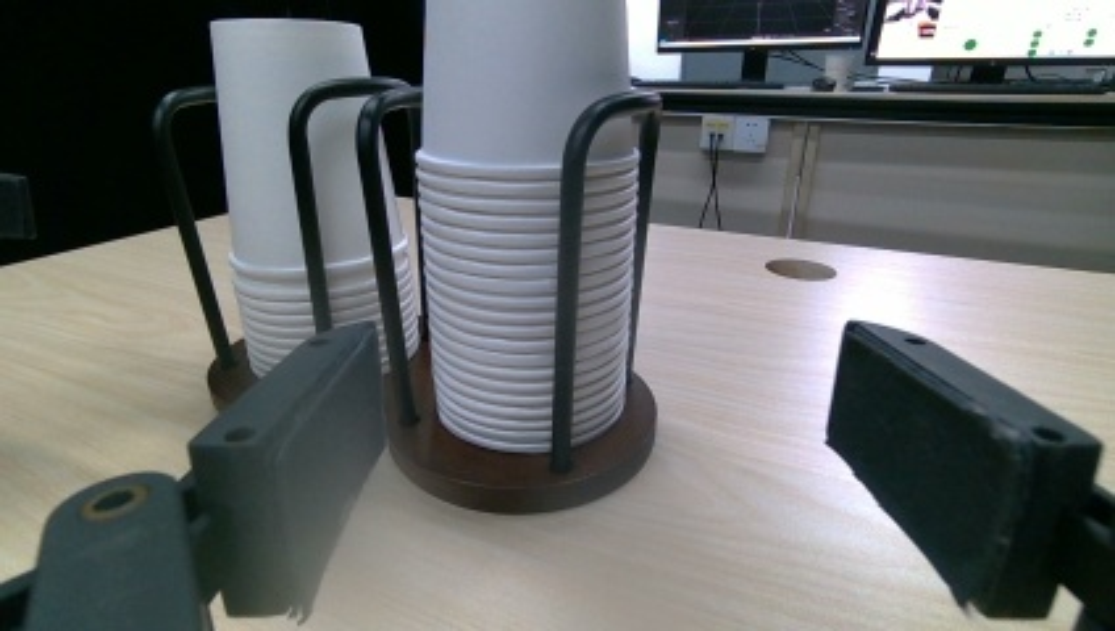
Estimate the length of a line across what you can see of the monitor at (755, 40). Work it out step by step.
Actual size ~ 60.7 cm
Edges: (658, 40), (861, 40)
Size in pixels = 861 - 658 = 203 px
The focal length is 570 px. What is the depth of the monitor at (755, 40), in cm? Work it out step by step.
Depth = focal length * actual size / size in pixels = 570 * 60.7 / 203 = 170.4 cm
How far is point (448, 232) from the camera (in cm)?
17.6
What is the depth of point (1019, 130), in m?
1.298
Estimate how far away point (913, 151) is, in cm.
140.3
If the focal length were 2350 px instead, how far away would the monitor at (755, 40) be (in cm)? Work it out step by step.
Depth = focal length * actual size / size in pixels = 2350 * 60.7 / 203 = 702.7 cm
